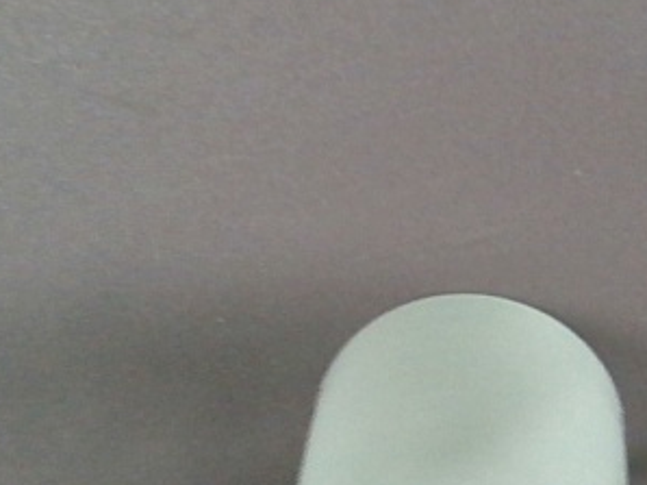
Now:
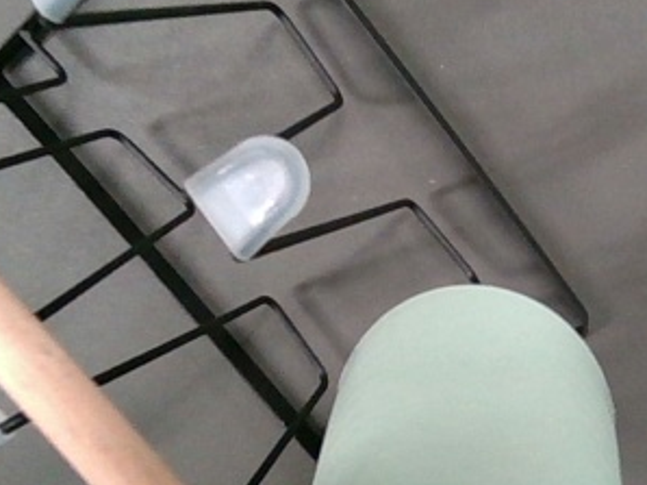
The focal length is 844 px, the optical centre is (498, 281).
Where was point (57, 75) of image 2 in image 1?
out of view
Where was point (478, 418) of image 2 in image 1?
moved
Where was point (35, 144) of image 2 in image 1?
out of view
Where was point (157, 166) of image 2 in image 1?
out of view
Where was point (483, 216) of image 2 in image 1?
out of view
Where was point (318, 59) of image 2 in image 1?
out of view
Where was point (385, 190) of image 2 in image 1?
out of view
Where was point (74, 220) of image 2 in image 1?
out of view
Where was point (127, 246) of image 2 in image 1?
out of view
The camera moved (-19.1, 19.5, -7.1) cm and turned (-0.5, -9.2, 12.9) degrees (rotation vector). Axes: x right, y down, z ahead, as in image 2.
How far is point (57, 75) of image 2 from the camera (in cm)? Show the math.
Same point in image 1: out of view, so can't triangulate
Depth ≈ 32.7 cm
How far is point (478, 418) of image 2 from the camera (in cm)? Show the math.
Same point in image 1: it moved, so can't triangulate
Depth ≈ 14.3 cm
